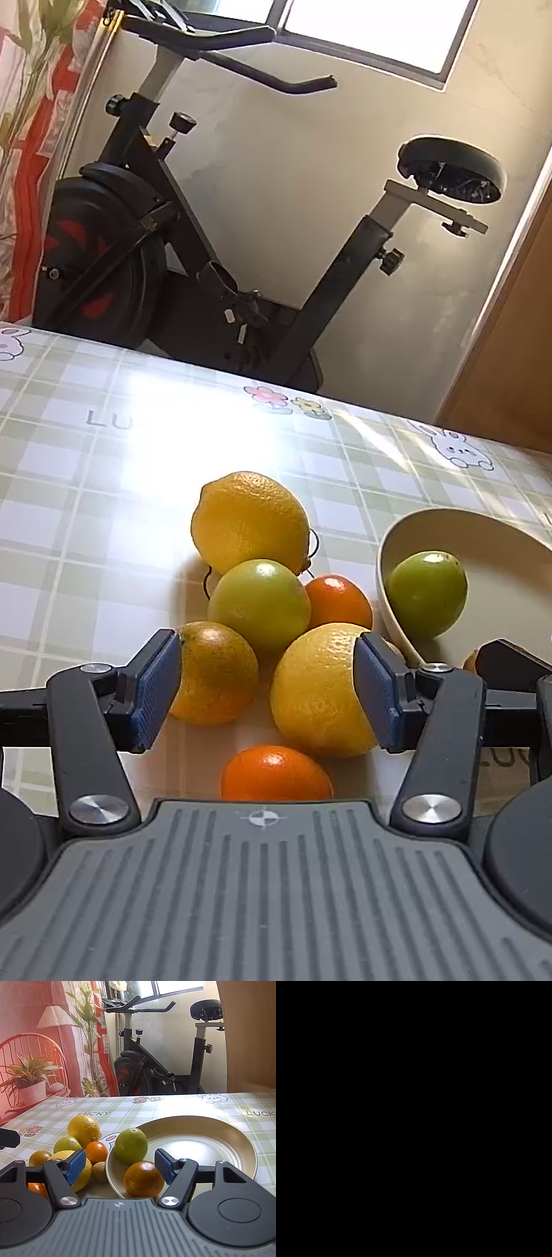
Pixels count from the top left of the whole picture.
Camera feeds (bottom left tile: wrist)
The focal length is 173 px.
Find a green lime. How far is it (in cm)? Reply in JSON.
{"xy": [131, 1143], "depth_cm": 20.7}
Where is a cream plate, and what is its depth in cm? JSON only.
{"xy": [224, 1142], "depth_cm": 21.0}
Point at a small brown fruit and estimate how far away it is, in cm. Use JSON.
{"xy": [100, 1172], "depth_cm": 19.8}
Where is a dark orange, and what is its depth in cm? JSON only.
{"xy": [143, 1180], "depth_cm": 15.0}
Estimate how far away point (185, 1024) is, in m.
1.069
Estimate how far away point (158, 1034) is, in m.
1.272
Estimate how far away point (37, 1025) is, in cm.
66.5
